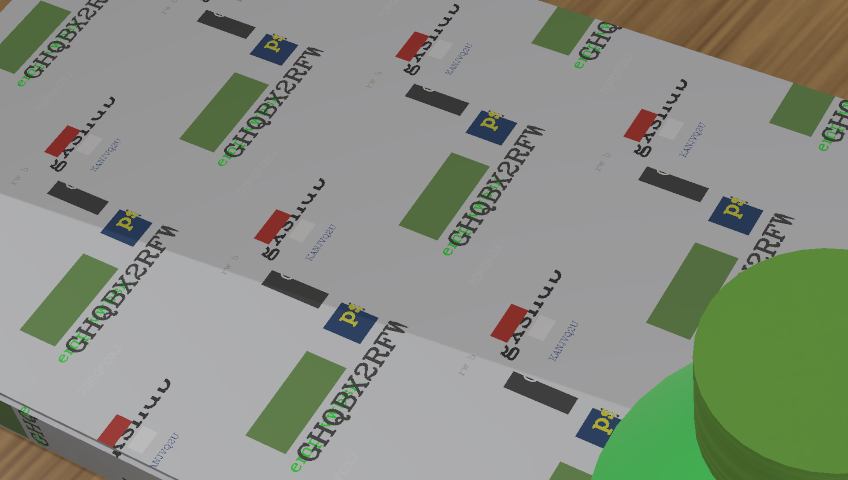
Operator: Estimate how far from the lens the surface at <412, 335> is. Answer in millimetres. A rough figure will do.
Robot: 348 mm.
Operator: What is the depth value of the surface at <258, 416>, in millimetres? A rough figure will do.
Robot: 341 mm.
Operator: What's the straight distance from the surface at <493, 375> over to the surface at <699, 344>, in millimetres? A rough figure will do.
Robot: 136 mm.
